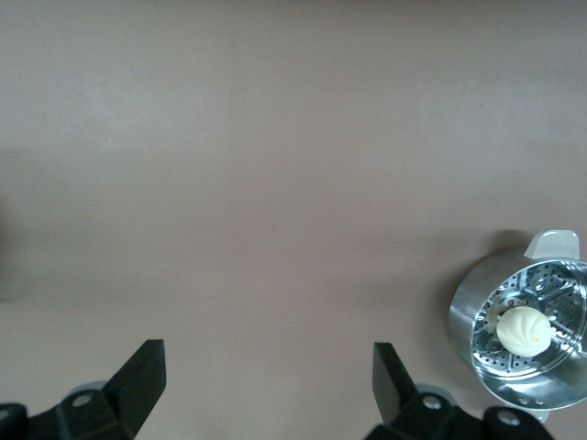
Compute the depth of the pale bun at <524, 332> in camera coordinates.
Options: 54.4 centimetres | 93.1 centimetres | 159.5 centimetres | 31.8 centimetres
54.4 centimetres

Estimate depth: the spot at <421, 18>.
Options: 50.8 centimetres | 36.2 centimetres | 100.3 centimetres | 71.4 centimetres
50.8 centimetres

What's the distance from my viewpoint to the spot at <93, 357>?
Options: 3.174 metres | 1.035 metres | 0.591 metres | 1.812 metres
0.591 metres

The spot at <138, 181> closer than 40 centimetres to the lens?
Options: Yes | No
No

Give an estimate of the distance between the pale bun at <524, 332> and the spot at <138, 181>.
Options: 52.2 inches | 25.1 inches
25.1 inches

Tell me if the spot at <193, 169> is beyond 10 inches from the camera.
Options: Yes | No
Yes

